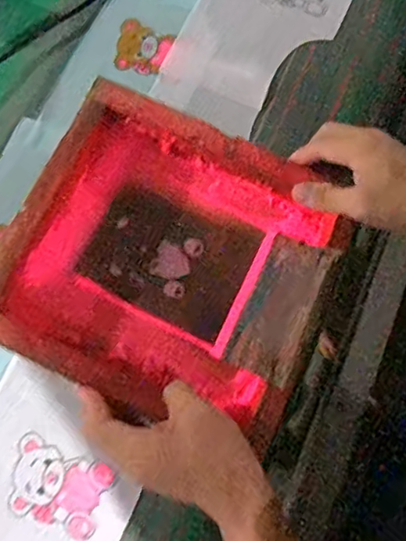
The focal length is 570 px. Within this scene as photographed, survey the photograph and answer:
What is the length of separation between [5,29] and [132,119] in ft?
0.700

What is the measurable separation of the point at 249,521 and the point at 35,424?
0.696 ft

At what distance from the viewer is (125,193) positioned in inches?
20.36

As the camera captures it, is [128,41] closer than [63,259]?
No

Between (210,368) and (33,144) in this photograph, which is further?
(33,144)

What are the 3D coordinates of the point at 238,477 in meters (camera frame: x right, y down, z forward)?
(0.025, 0.142, 0.428)

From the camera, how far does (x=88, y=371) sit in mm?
489

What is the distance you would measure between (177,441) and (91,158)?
0.802 ft

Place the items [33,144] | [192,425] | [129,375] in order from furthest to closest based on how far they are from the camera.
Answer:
[33,144]
[129,375]
[192,425]

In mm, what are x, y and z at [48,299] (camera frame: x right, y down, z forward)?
(-127, 22, 491)

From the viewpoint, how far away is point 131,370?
0.500 m

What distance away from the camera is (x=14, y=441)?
0.530m

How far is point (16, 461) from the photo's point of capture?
53.0 cm

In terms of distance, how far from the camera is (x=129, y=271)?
51.7cm

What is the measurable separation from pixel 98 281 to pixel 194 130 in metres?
0.158

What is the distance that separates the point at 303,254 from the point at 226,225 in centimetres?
8.4

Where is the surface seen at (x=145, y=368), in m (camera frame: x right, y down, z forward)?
(-0.047, 0.080, 0.504)

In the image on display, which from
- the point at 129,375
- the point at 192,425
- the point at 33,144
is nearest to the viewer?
the point at 192,425

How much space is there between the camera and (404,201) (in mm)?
414

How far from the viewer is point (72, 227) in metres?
0.505

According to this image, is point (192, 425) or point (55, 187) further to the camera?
point (55, 187)

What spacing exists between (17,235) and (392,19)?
1.474 ft

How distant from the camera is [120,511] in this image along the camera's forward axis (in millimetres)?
521
